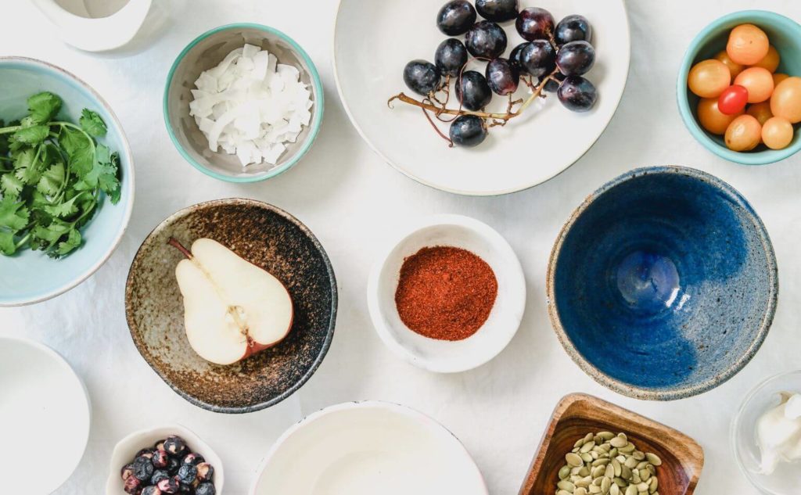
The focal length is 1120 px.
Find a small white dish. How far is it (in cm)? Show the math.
Location: (498, 314)
Edges: (400, 356), (497, 232)
Size in the image = √((497 − 400)² + (356 − 232)²) = 157 px
Actual size ≈ 10.4 cm
Distance = focal length × actual size / size in the image = 1120 × 10.4 / 157 = 74.2 cm
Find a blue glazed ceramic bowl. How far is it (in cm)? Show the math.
Location: (662, 284)
Edges: (606, 386), (720, 181)
Size in the image = √((720 − 606)² + (386 − 181)²) = 235 px
Actual size ≈ 15.2 cm
Distance = focal length × actual size / size in the image = 1120 × 15.2 / 235 = 72.4 cm
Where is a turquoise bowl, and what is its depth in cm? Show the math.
Location: (210, 59)
Edges: (200, 170), (271, 28)
Size in the image = √((271 − 200)² + (170 − 28)²) = 159 px
Actual size ≈ 10.7 cm
Distance = focal length × actual size / size in the image = 1120 × 10.7 / 159 = 75.4 cm
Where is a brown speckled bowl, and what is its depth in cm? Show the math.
Location: (261, 250)
Edges: (195, 403), (269, 205)
Size in the image = √((269 − 195)² + (403 − 205)²) = 211 px
Actual size ≈ 14.4 cm
Distance = focal length × actual size / size in the image = 1120 × 14.4 / 211 = 76.4 cm
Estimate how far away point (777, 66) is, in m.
0.73
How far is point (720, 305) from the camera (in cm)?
72.6
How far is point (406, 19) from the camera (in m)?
0.75
